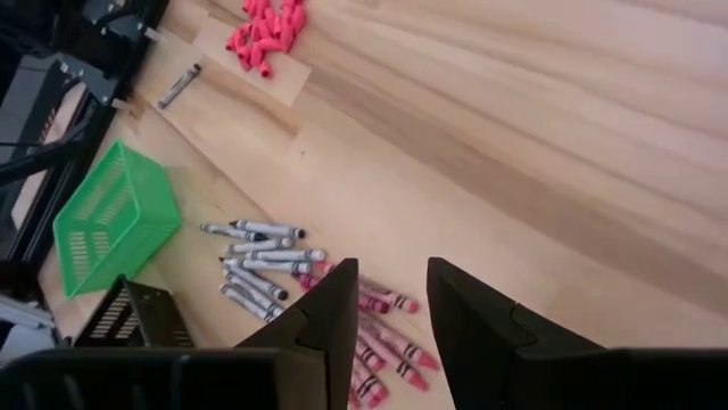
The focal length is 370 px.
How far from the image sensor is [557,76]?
23.3 cm

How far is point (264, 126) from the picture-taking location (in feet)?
1.187

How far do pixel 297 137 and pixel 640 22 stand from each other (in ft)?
0.850

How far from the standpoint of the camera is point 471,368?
0.075m

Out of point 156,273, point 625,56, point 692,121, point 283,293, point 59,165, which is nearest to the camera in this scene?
point 692,121

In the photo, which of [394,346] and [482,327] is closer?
[482,327]

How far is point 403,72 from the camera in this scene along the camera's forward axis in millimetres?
292

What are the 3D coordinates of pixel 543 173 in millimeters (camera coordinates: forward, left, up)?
(228, -113, 22)

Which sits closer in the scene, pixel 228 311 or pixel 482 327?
pixel 482 327

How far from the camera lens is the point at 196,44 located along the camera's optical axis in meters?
0.447

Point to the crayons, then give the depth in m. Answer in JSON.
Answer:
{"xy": [275, 265], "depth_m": 0.315}

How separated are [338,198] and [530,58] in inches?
6.75

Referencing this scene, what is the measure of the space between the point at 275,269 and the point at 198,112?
22.5cm

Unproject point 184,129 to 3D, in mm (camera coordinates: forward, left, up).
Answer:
(431, 207, 93)

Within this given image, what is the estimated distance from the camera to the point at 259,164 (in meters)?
0.357

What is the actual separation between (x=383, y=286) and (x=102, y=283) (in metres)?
0.329

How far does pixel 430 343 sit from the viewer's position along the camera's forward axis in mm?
245

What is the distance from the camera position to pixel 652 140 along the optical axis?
20.3 centimetres
